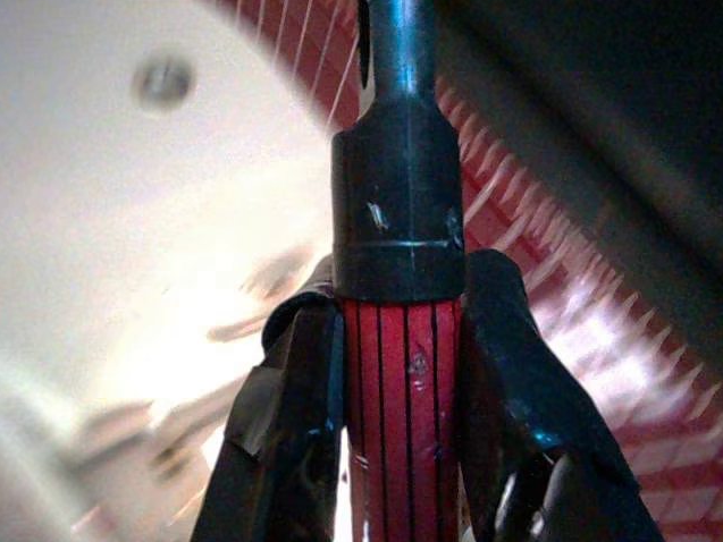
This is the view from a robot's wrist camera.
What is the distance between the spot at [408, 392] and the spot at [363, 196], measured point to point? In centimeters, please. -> ~3.2 centimeters.
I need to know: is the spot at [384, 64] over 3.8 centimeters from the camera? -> Yes.
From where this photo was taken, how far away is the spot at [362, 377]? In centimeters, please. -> ~7.8 centimeters.
